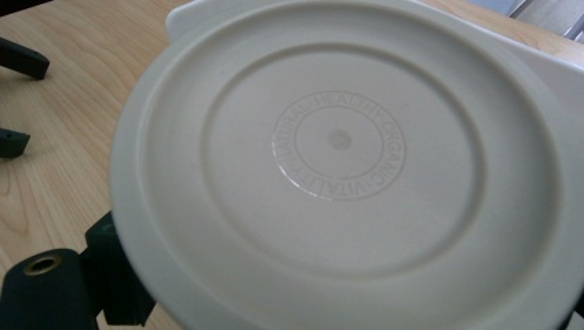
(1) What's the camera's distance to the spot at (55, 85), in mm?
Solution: 274 mm
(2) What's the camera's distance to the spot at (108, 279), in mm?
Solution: 63 mm
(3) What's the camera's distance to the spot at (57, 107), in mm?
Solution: 258 mm
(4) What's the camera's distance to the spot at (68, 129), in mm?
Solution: 243 mm
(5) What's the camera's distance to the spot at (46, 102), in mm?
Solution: 262 mm
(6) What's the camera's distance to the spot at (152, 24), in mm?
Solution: 339 mm
